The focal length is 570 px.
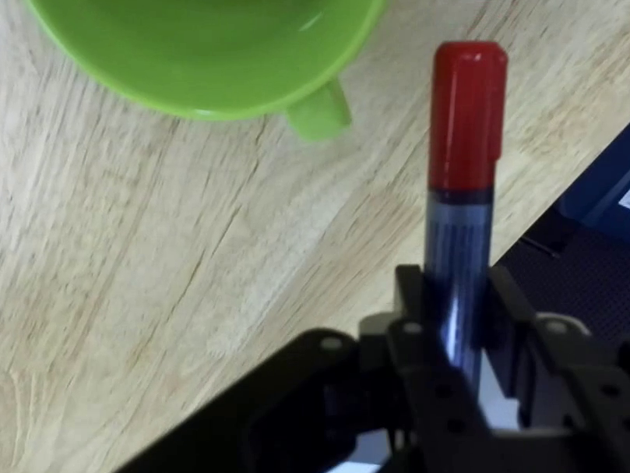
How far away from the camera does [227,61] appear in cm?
17.0

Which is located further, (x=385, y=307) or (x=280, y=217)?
(x=385, y=307)

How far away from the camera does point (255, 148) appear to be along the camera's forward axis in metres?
0.278

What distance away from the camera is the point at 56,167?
0.881ft

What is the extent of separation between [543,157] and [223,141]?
17.6cm

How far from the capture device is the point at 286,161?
0.287m

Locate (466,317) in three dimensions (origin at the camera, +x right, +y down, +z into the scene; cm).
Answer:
(4.1, 2.2, 15.2)

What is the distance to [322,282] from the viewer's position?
35.2 cm

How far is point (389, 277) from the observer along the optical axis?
36.0 centimetres

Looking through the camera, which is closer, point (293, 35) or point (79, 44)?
point (79, 44)

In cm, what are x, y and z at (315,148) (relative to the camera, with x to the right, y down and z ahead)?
(0.0, -4.4, 28.4)

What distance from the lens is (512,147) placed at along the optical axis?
305 millimetres

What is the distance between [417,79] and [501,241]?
13.8cm

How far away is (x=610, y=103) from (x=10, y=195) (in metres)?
0.304

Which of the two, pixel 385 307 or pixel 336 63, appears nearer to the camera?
pixel 336 63

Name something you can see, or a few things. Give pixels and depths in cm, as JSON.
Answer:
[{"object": "glossy mug", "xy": [201, 41], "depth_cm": 17.9}]

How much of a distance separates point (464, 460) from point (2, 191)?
0.260 m

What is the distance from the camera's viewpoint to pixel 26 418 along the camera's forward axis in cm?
39.6
